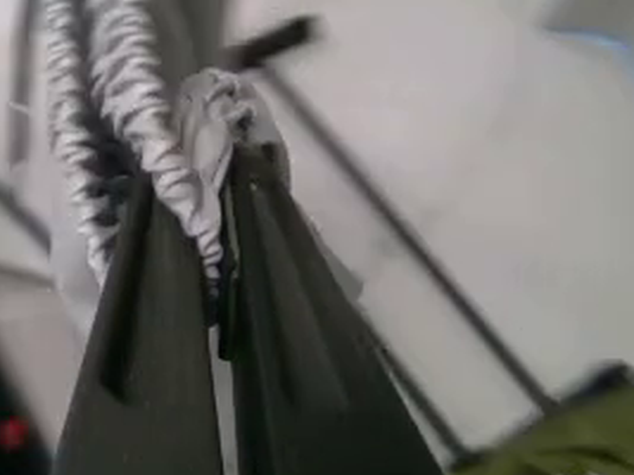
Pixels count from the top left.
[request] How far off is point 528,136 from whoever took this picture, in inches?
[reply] 54 inches.
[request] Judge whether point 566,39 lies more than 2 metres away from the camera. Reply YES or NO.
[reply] NO.
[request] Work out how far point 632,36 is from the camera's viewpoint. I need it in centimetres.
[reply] 147 centimetres.
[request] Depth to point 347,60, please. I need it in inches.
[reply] 54 inches.
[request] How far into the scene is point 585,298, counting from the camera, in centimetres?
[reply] 126 centimetres.
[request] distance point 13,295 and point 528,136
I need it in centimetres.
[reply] 92 centimetres.
